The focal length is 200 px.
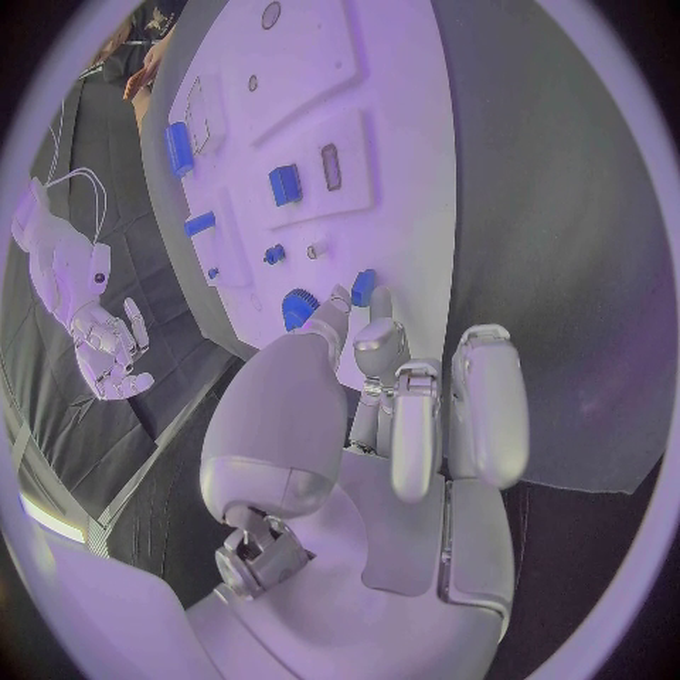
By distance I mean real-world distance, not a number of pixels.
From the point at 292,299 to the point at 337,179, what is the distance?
110mm

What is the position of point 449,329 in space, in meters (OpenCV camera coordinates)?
(0.082, -0.007, 0.136)

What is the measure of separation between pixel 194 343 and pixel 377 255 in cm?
139.1

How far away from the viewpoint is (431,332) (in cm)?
14.0

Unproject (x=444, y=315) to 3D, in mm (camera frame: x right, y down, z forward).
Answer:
(71, -15, 127)

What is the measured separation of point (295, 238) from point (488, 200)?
0.500 feet

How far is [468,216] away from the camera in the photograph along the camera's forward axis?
93 millimetres

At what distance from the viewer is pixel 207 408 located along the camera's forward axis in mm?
1010

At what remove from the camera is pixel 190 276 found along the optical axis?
1.324 ft

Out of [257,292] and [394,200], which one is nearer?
[394,200]

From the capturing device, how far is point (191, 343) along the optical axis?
1.048 m

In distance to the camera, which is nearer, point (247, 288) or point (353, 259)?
point (353, 259)

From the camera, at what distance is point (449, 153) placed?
7.7 cm

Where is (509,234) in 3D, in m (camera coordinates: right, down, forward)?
(0.099, -0.051, 0.084)

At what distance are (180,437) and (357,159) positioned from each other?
4.447ft

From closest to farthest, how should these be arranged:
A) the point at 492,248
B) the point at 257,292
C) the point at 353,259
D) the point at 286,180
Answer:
the point at 492,248
the point at 286,180
the point at 353,259
the point at 257,292

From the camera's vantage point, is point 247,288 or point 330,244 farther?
point 247,288

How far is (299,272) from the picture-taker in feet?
0.608

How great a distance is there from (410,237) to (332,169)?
0.063m

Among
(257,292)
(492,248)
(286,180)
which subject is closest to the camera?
(492,248)

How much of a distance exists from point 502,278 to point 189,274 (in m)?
0.604

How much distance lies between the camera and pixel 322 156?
106 millimetres

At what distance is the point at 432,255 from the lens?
0.111m
